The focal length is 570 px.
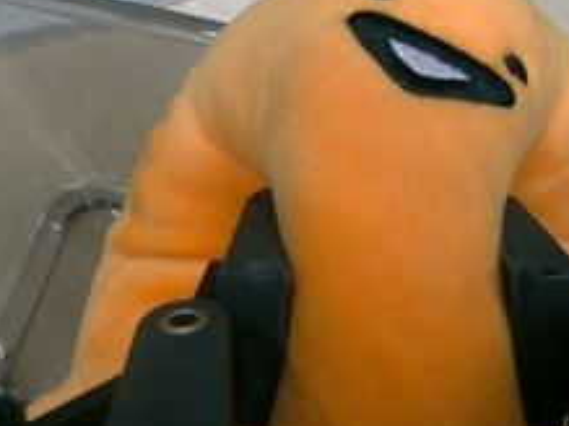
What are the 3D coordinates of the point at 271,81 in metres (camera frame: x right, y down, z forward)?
(-0.002, -0.020, 0.087)

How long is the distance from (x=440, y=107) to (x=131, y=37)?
144 mm

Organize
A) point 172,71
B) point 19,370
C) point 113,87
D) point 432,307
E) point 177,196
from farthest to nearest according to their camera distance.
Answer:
point 19,370 → point 113,87 → point 172,71 → point 177,196 → point 432,307

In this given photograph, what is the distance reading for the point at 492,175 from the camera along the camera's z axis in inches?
3.06

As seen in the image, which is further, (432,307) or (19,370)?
(19,370)

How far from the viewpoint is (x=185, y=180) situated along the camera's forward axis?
0.348 feet

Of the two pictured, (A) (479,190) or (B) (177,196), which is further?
(B) (177,196)

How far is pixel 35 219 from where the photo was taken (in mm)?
293

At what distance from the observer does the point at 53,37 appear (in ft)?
0.665

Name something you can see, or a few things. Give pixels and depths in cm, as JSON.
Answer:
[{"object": "orange plush toy", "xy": [391, 180], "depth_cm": 7.5}]

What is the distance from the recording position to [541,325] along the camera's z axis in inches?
2.87

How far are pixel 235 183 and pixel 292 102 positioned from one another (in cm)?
2.7

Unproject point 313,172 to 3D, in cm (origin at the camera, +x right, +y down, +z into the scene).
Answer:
(0.4, -0.6, 7.7)

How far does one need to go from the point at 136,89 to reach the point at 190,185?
139mm

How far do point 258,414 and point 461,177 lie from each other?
0.043 metres

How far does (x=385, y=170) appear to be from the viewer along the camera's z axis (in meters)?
0.075

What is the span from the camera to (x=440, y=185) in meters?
0.075

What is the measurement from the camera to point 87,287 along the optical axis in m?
0.282
